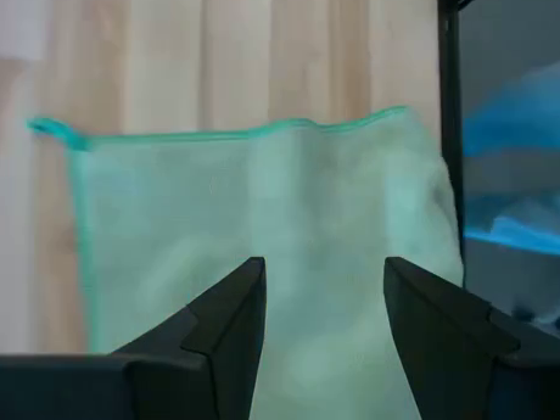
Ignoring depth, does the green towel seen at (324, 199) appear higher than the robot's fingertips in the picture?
yes
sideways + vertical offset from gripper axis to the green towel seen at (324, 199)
11 mm to the right and 29 mm down
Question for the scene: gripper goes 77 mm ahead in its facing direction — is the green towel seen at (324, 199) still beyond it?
yes
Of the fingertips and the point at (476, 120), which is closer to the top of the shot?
the point at (476, 120)
